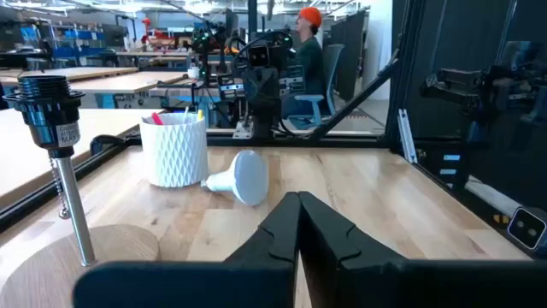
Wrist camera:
| forward distance from the jaw tips along the tool axis to the cup at (175, 139) (cm) | 37 |
| axial distance tip to the black threaded socket at (46, 102) (cm) | 13 |
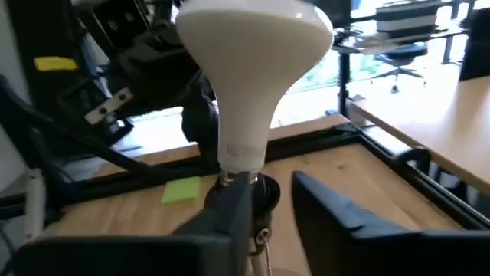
| forward distance from the jaw tips along the tool axis to the bulb (cm) | 1 |
